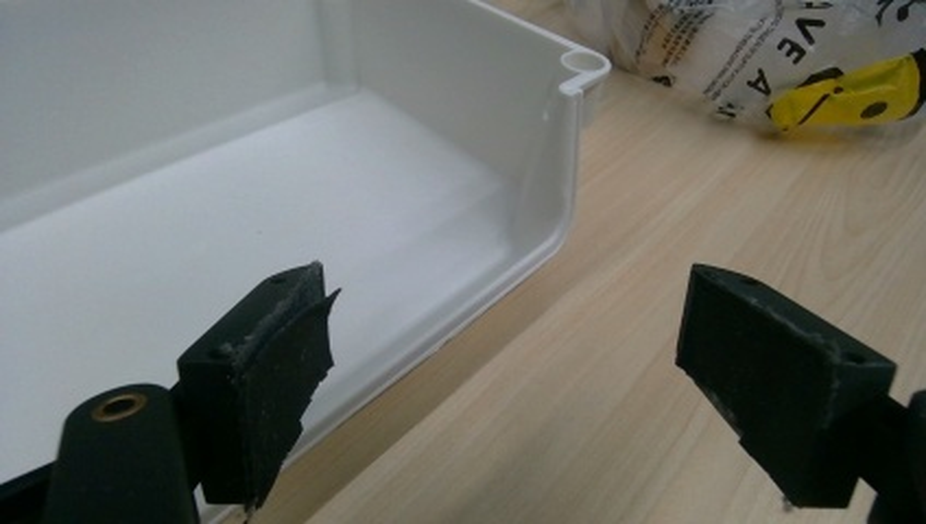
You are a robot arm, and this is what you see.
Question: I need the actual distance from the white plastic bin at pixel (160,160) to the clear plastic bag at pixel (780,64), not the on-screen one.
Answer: 338 millimetres

